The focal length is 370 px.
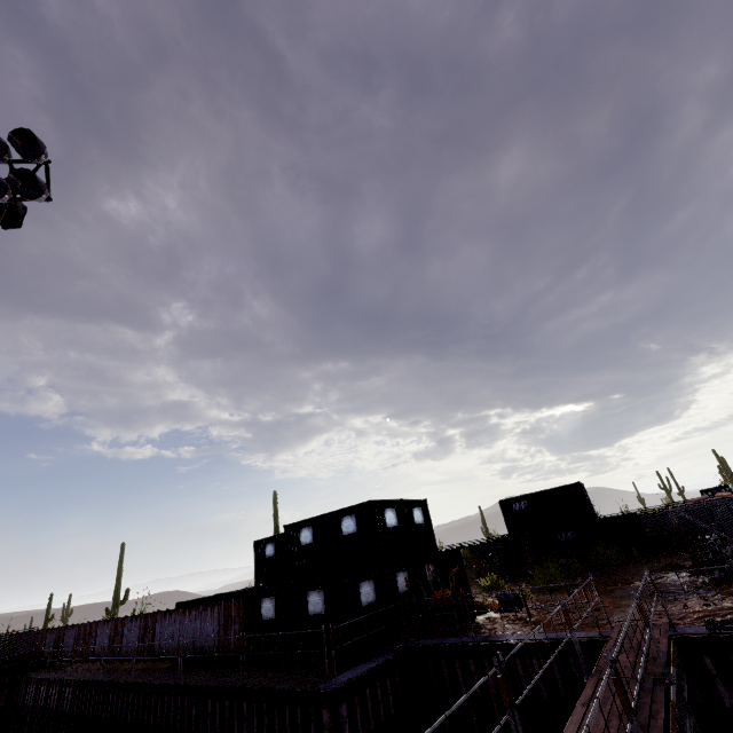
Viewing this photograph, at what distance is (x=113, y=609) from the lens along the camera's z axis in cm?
4025

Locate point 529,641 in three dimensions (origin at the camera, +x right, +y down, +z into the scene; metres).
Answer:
(4.83, 8.15, 10.84)

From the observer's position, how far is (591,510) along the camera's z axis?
83.9ft

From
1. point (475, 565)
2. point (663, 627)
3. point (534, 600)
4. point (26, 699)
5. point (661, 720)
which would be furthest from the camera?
point (475, 565)

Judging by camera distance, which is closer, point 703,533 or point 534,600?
point 534,600

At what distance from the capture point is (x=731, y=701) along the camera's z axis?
811 centimetres

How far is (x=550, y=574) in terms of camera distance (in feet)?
65.7

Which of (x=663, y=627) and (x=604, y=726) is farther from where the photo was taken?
(x=663, y=627)

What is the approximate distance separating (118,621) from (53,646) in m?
11.2

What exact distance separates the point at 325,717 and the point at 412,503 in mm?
10225

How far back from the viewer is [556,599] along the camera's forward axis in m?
15.8

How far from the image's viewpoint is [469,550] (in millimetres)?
32688

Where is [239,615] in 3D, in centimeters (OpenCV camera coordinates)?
(-559, 1100, 1619)

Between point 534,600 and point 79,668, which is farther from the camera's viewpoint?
point 79,668

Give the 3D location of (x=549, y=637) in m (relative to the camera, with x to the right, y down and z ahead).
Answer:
(5.39, 7.99, 10.81)

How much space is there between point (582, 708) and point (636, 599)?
2313 millimetres

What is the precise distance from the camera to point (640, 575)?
59.9 feet

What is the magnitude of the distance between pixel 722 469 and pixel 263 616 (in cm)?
7834

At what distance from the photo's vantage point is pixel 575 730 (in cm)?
576

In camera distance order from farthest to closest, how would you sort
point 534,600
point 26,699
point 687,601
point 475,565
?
point 475,565, point 26,699, point 534,600, point 687,601

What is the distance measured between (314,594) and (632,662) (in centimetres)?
1017

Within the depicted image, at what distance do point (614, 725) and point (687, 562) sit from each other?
62.0 feet

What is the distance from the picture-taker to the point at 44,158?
7.37 m
